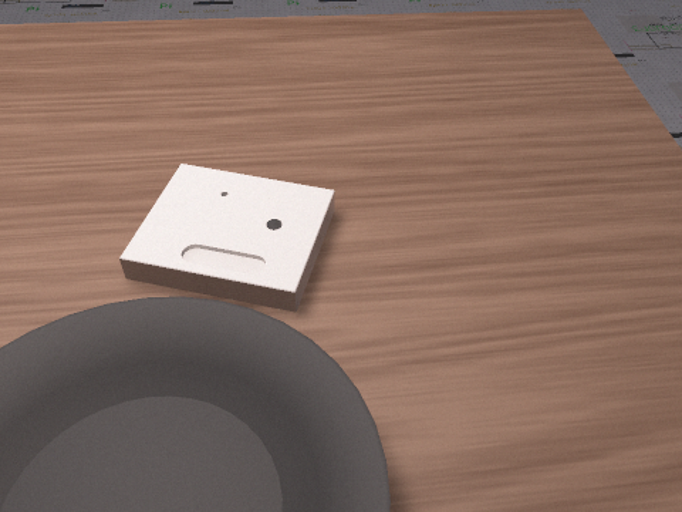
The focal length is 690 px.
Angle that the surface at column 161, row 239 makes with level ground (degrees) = 0
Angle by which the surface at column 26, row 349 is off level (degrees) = 29
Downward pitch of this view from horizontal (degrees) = 46
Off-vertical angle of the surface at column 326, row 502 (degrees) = 60
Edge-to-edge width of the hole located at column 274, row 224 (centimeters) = 1
